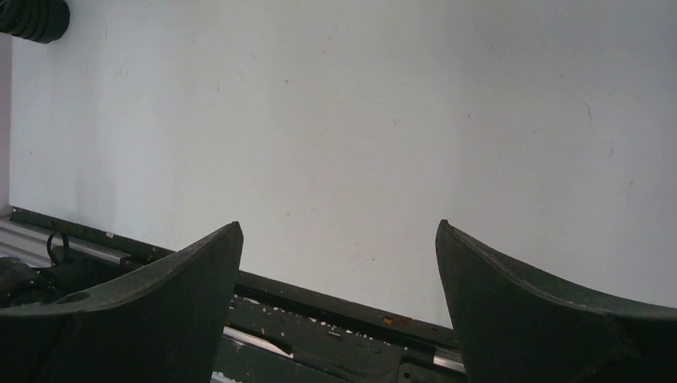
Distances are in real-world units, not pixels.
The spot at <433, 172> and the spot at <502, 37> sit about 14.6 centimetres from each other.
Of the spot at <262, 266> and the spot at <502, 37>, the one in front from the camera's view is the spot at <502, 37>.
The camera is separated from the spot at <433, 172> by 36.1 centimetres.
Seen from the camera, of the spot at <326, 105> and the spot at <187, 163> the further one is the spot at <187, 163>.
